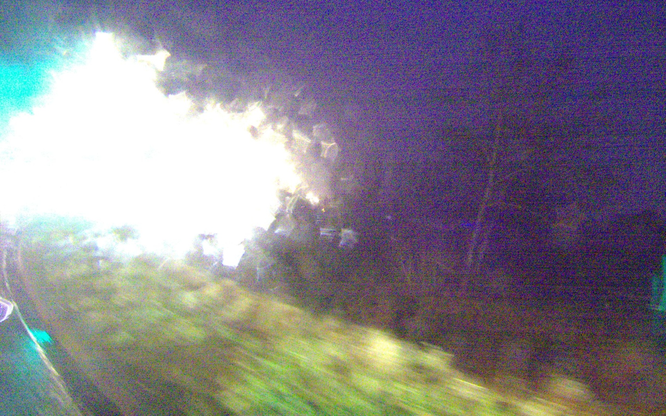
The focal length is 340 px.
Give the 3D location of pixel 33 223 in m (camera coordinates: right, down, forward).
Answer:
(-9.34, 0.18, 10.62)

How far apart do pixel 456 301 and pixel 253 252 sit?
498 inches

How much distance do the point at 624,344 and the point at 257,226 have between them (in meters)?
25.8

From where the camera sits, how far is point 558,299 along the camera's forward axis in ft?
90.3

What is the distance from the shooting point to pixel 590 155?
4.32 feet

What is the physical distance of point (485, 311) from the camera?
19428mm

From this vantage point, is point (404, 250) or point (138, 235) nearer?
point (138, 235)

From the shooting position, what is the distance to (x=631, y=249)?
70.4 metres

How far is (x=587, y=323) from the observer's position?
1956 centimetres

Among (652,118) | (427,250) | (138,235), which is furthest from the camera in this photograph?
(427,250)

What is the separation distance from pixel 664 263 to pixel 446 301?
7091 centimetres

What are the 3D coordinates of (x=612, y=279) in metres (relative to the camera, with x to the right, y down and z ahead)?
(44.87, 9.59, 55.19)

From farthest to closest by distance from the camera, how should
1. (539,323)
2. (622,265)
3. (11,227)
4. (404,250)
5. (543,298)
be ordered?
(622,265) > (543,298) > (404,250) > (539,323) > (11,227)

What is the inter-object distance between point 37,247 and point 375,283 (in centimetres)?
2292

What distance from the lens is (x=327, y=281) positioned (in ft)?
78.1

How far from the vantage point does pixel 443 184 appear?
37319 mm

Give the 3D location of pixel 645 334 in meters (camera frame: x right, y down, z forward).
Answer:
(18.39, 6.65, 20.24)

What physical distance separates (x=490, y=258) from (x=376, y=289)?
916 cm

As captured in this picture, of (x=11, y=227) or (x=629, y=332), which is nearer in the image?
(x=11, y=227)

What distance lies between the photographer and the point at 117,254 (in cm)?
726

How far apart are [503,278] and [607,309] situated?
8.89 meters

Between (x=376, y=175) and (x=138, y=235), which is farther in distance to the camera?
(x=376, y=175)

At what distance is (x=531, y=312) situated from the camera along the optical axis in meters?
19.7
